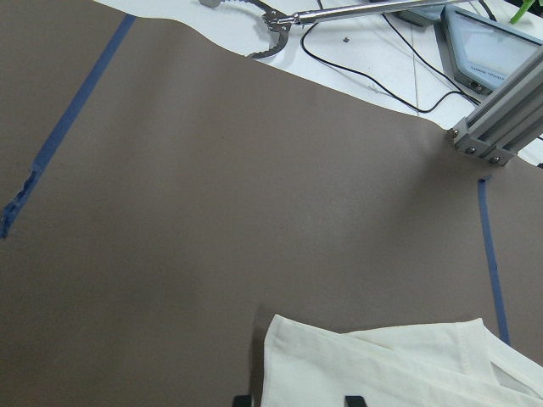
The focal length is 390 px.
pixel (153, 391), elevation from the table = 0 mm.
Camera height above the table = 269 mm.
